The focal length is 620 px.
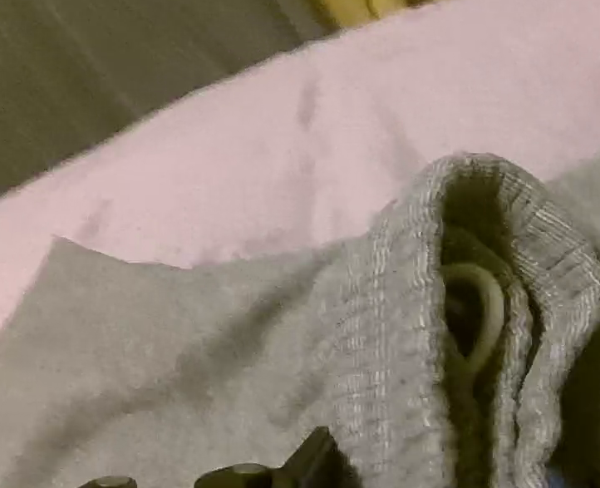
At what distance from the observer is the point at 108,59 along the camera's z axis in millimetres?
1258

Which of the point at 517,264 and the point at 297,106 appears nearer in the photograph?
the point at 517,264

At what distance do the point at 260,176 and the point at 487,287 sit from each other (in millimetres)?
257

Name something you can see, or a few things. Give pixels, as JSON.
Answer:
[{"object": "grey pants", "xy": [154, 349]}, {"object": "bunched ribbed waistband", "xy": [412, 332]}]

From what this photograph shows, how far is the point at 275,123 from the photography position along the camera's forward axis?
42.6cm

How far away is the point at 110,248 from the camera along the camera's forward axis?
0.43 metres

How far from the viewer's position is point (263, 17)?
3.743 ft

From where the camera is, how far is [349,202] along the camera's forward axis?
318 millimetres

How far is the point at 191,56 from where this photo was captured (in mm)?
1225

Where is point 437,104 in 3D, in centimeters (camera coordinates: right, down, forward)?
(7.6, -8.1, 34.0)

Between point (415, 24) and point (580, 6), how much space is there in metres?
0.13

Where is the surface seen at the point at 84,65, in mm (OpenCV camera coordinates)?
(-491, -396, 1277)

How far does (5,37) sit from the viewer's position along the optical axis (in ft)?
4.09

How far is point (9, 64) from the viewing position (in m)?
1.30

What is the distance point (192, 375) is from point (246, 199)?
164 millimetres

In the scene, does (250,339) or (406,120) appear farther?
(406,120)

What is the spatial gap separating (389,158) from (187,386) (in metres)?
0.17
